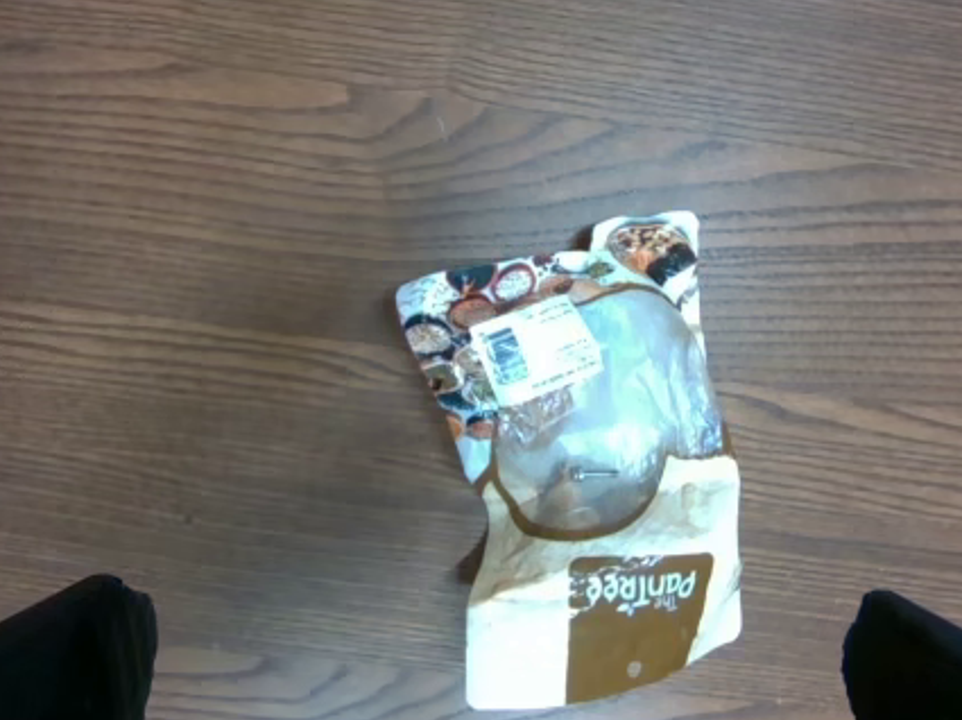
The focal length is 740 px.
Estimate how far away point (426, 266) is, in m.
0.362
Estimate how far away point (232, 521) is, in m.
0.365
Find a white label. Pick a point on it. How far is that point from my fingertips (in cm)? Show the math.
Where the fingertips would meet: at (488, 622), depth ≈ 9.5 cm
White label: at (539, 352), depth ≈ 31.7 cm
Ahead = object depth - fingertip depth = 31.7 - 9.5 = 22.2 cm
Right of the fingertips ≈ 2.0 cm
Down from the fingertips ≈ -3.8 cm
Distance = √(ahead² + right² + down²) = √(22.2² + 2.0² + (-3.8)²) = 22.6 cm
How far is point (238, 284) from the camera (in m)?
0.358
